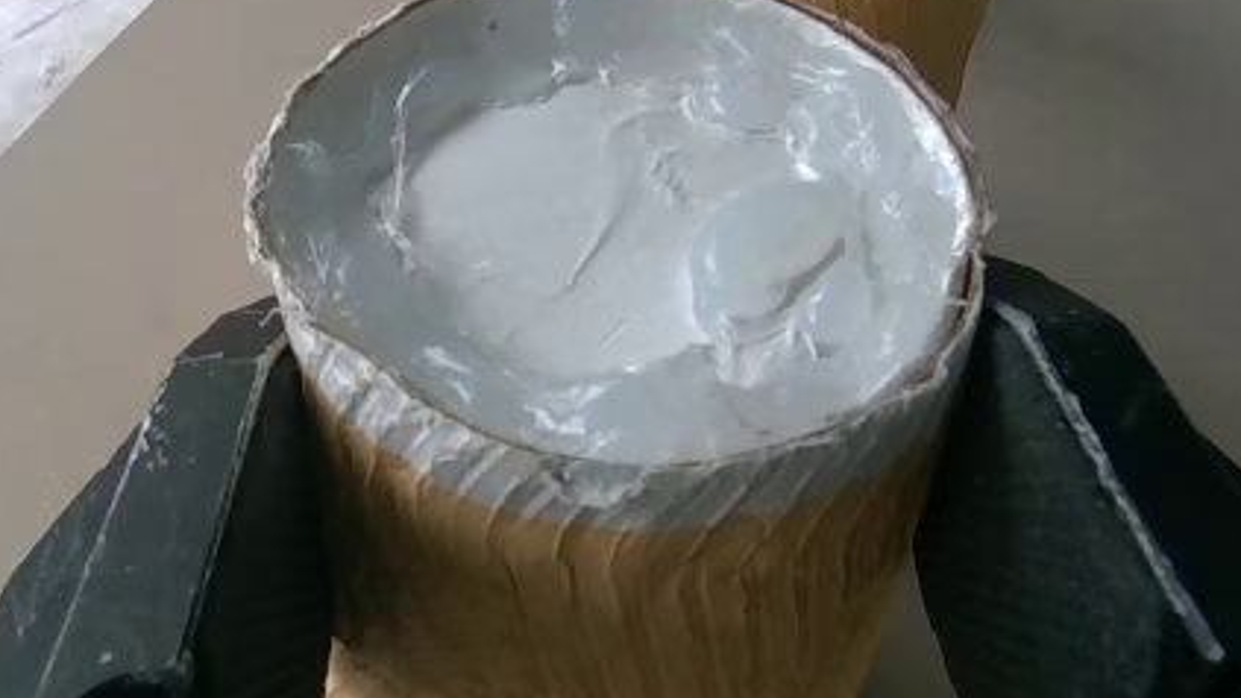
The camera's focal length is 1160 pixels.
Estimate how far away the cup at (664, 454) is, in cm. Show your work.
Physical span ≈ 4.1 cm
Opposite edges: (332, 454), (931, 454)
Apparent span = 931 - 332 = 599 px
Distance from the camera = focal length · physical span / apparent span = 1160 · 4.1 / 599 = 7.9 cm
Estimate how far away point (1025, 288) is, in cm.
8.3
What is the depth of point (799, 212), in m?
0.087
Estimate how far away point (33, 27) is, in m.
0.236
